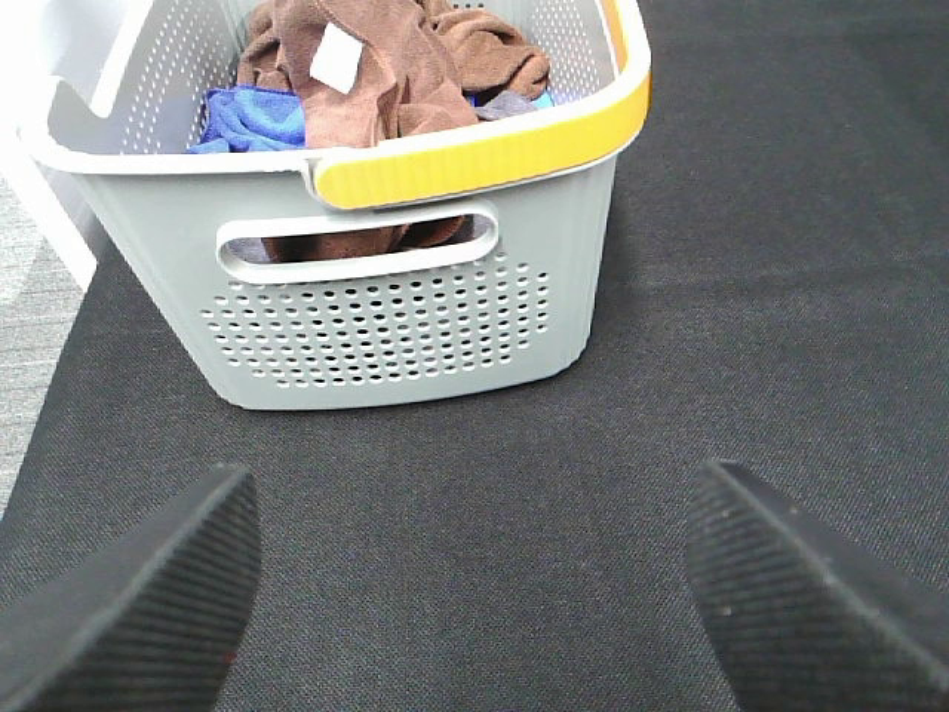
The reddish-brown towel at 378,67 sits 15.5 inches from the gripper's fingertips.
Distance from the fingertips to the grey basket at 402,318: 9.7 inches.
The remaining forward travel before the fingers are even with the blue cloth at 245,117 is 15.8 inches.
